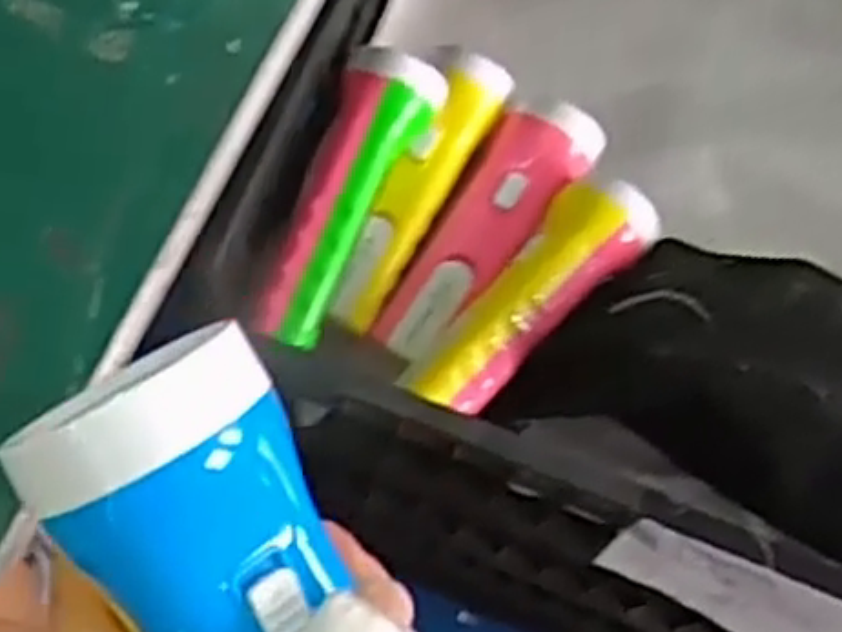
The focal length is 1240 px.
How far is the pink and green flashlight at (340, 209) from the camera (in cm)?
62.2
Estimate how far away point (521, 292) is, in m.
0.597
